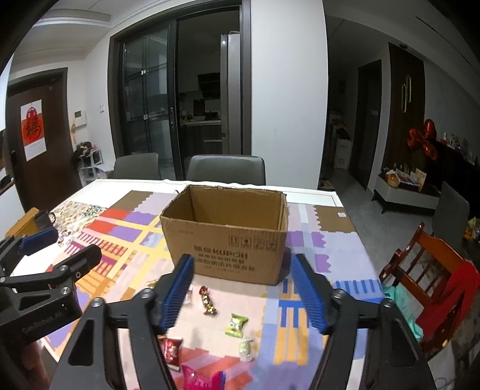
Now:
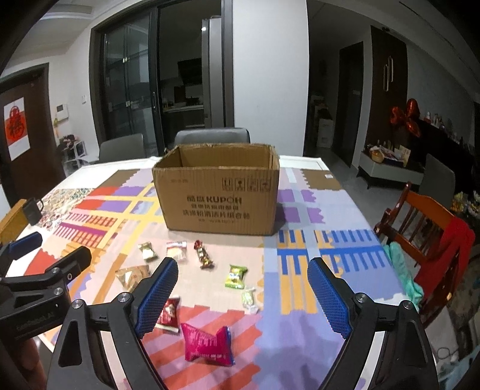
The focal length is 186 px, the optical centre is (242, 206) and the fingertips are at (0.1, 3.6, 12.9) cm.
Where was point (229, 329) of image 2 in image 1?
[224, 373]
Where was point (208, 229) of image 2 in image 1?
[214, 275]
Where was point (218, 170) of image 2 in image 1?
[224, 228]
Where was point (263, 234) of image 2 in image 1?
[267, 284]
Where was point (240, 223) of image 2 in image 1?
[245, 274]
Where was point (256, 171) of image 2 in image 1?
[262, 233]
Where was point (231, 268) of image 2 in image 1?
[232, 317]
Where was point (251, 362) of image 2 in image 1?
out of view
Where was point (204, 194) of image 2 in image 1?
[211, 246]
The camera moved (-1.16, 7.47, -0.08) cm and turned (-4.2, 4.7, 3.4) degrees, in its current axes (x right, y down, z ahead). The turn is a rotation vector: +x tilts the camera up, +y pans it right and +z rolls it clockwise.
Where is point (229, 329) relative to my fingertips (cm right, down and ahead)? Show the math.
Match in image 1: (224, 373)
Lens distortion: too large to triangulate
Estimated depth ≈ 22.0 cm
Right of the camera ≈ -1.9 cm
Down from the camera ≈ 17.3 cm
From the fingertips = (right, down, depth) - fingertips = (-1.9, 17.3, 22.0) - (0.1, 3.6, 12.9) = (-2.0, 13.7, 9.1) cm
Between the fingers? no
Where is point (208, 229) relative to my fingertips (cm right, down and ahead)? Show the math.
Match in image 1: (214, 275)
Lens distortion: too large to triangulate
Estimated depth ≈ 37.8 cm
Right of the camera ≈ -7.1 cm
Down from the camera ≈ 4.8 cm
From the fingertips = (right, down, depth) - fingertips = (-7.1, 4.8, 37.8) - (0.1, 3.6, 12.9) = (-7.2, 1.2, 24.9) cm
Between the fingers? no
